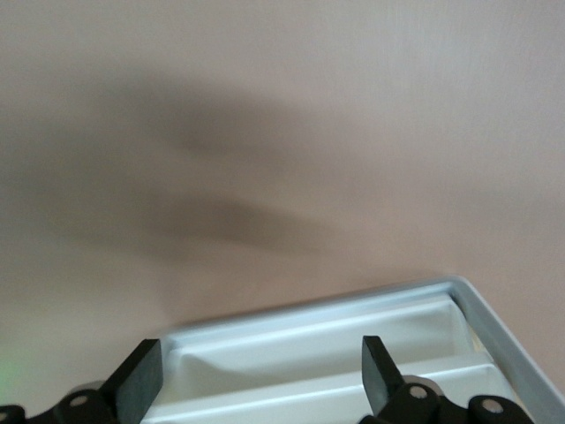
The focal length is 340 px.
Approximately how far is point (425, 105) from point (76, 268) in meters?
0.32

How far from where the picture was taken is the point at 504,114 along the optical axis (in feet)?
0.77

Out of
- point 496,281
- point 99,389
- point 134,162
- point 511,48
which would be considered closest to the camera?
point 99,389

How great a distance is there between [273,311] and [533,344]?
9.59 inches

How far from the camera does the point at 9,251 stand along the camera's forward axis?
11.98 inches

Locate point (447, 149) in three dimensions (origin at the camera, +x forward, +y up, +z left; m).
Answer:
(0.246, 0.048, -0.117)

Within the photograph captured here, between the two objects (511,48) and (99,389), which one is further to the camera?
(511,48)

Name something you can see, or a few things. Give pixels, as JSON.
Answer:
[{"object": "white sloped drawer lip", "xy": [327, 349]}]

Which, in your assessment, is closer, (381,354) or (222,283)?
(381,354)

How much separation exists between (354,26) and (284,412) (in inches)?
10.24

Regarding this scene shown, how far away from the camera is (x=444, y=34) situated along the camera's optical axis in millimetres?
217

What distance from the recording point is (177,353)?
307 millimetres

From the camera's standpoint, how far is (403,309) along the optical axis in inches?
10.96

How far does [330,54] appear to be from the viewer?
22.5 centimetres

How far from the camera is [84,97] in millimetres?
245

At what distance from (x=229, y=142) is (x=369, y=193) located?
11.3 cm

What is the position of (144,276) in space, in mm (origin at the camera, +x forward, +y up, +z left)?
(307, -54, 127)

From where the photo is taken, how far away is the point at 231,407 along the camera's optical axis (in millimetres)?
236
